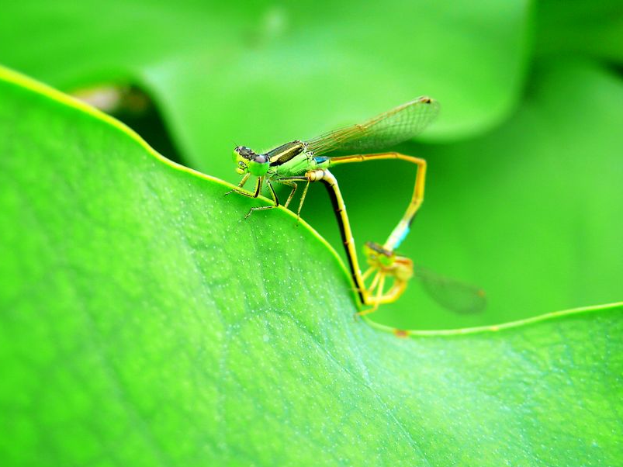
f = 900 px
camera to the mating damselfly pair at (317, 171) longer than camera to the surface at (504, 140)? no
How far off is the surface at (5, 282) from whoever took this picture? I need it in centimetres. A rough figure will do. around 6 cm
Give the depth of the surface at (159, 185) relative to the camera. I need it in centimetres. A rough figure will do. around 7 cm
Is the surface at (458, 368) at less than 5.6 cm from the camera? no
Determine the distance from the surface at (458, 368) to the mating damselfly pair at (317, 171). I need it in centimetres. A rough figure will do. around 3 cm
